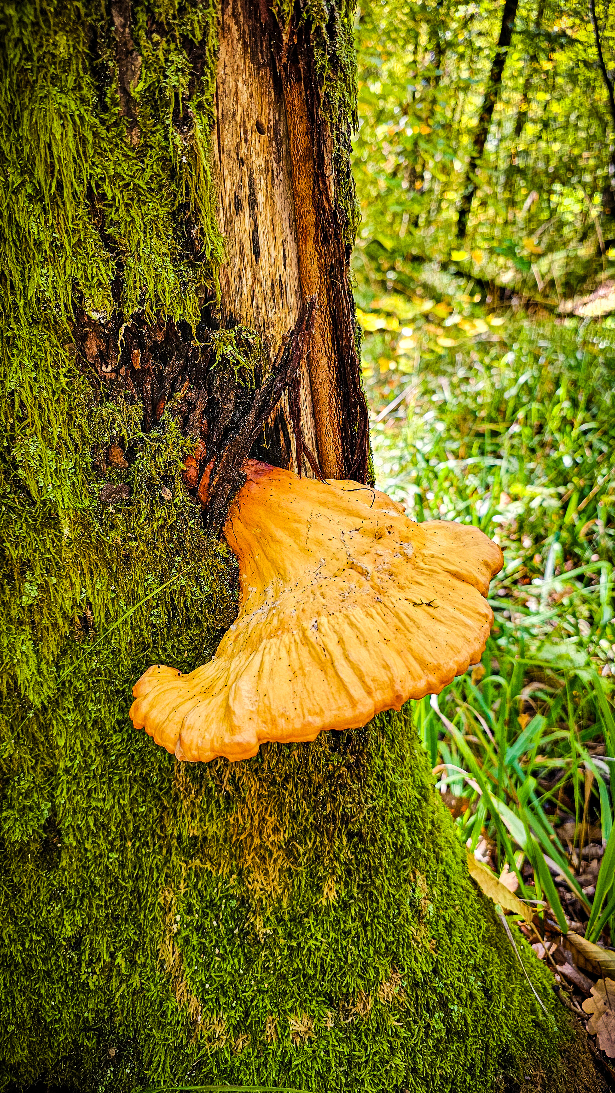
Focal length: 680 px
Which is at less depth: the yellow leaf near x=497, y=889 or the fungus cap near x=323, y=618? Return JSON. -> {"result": "fungus cap"}
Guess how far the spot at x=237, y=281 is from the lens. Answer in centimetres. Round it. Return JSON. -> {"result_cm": 40}
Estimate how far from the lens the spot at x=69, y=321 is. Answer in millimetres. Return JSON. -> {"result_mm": 372}
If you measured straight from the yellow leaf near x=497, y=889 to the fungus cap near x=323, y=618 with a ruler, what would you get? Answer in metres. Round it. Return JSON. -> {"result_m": 0.38}
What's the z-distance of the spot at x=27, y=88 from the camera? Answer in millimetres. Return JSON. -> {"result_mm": 341}
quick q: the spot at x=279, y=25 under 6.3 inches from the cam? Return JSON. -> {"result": false}
